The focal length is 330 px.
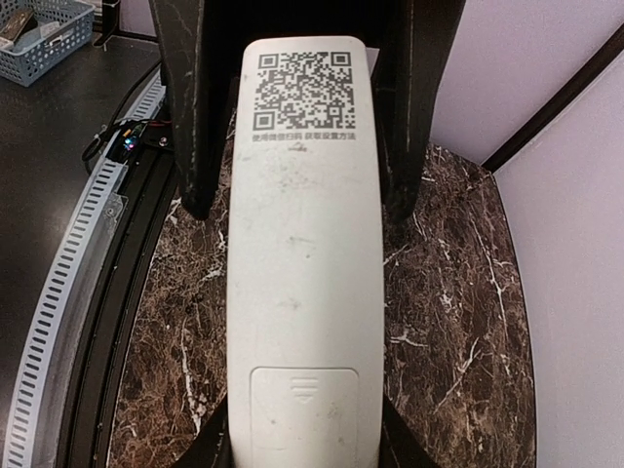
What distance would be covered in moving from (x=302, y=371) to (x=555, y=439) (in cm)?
71.2

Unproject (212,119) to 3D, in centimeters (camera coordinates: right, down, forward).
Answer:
(-2.4, -3.0, 8.1)

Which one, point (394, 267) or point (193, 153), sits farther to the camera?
point (394, 267)

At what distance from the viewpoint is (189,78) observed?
0.245 feet

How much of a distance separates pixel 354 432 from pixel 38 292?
416 millimetres

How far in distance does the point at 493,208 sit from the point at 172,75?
0.808m

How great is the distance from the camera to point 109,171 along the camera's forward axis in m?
0.421

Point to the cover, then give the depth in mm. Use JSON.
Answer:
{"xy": [304, 400], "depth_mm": 66}

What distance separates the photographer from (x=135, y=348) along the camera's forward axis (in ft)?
1.101

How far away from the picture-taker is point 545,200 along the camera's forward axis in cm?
63.2

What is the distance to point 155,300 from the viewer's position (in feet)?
1.215

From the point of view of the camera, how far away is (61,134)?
0.417m

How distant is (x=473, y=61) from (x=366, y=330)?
740 mm

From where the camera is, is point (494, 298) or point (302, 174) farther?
point (494, 298)

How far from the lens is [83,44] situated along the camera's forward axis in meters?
0.512

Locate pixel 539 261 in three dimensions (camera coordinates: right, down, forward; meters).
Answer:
(0.528, 0.060, 0.616)

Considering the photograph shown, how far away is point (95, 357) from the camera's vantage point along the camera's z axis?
312 millimetres

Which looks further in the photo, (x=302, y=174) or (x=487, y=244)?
(x=487, y=244)
